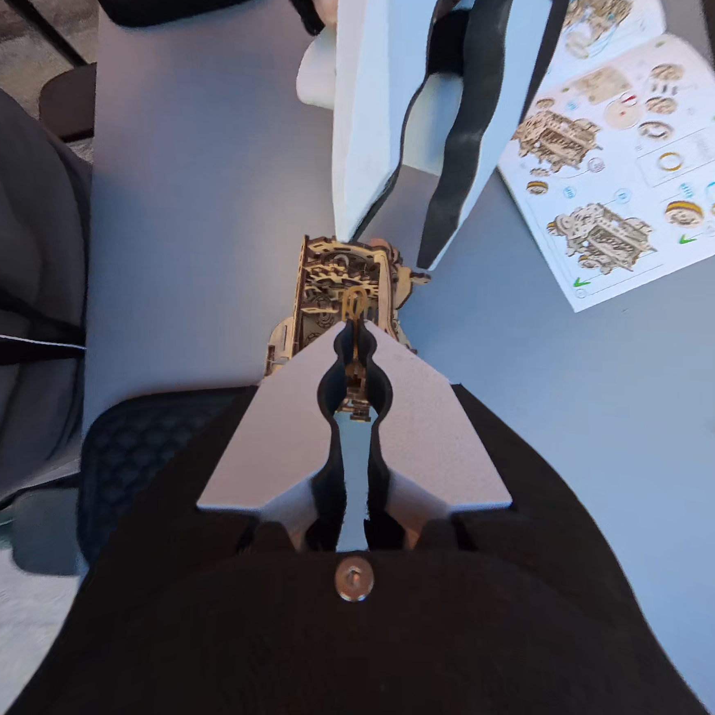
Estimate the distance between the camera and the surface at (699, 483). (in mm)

188 mm

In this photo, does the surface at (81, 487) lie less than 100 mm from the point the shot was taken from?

No

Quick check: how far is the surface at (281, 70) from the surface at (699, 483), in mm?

410 mm

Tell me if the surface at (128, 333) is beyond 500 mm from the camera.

No

